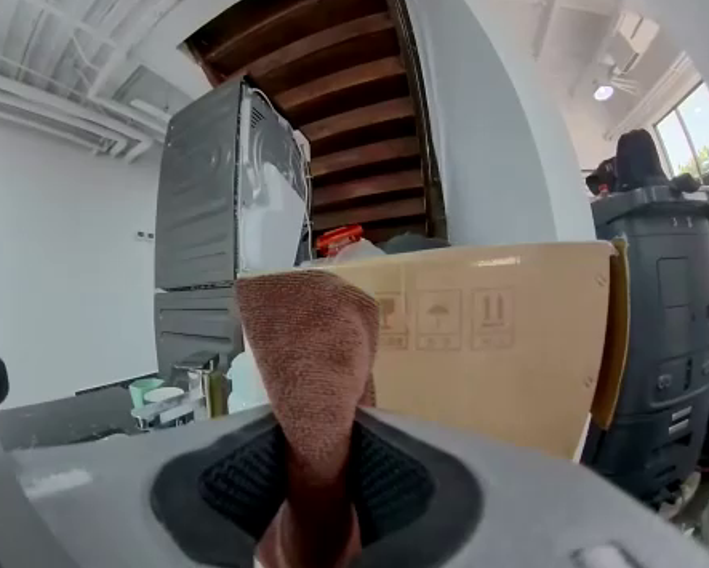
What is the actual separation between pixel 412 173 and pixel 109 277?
9.210ft

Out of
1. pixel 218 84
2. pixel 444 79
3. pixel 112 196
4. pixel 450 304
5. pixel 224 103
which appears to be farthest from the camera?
pixel 112 196

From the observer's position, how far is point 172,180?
769 mm

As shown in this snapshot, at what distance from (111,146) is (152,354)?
6.797ft

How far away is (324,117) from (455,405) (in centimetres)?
192.0

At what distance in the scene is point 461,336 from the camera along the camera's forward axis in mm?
259

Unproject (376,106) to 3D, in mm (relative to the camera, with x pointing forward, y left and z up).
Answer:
(1473, -190, 1227)

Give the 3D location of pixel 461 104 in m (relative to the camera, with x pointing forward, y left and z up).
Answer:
(0.910, -0.500, 0.785)

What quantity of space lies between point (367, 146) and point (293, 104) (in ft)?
2.072

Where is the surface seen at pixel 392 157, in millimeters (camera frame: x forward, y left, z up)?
(1710, -307, 943)

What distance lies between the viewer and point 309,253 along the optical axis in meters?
1.063

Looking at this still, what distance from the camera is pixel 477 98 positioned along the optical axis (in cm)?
70.3

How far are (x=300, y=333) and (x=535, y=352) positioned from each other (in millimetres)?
281

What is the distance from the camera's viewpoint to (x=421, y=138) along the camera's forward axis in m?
1.587

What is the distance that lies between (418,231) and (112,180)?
2.989 m

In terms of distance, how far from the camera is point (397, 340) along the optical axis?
0.276m

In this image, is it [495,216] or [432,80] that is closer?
[495,216]

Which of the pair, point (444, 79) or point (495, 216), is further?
point (444, 79)

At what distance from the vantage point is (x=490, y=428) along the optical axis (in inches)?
10.18

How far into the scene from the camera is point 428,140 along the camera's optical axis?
1.612 meters

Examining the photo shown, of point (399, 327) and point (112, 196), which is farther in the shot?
point (112, 196)

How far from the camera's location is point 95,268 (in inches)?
54.20

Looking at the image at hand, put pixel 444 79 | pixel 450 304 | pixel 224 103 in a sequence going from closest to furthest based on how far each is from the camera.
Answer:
pixel 450 304 → pixel 224 103 → pixel 444 79
